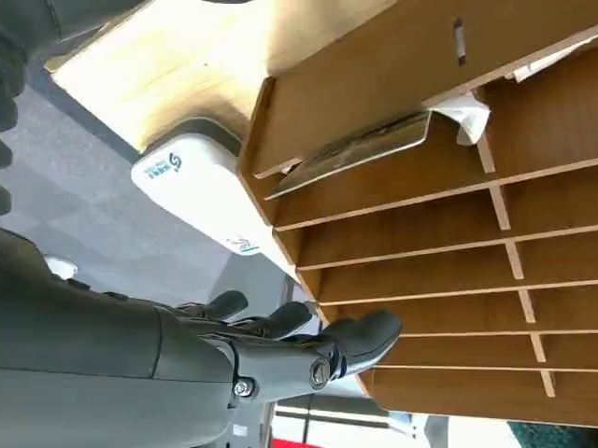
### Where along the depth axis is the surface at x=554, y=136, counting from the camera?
13.8 centimeters.

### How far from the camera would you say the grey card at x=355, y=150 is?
14.0 centimeters.

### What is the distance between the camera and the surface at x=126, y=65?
22.9 centimeters.

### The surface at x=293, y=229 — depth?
20.6 centimeters.

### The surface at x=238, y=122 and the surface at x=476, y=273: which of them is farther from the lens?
The surface at x=238, y=122.

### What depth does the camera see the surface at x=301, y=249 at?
20.8 centimeters.

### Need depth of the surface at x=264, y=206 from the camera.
19.0 centimeters.

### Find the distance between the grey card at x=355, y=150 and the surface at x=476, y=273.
8.2 centimeters.

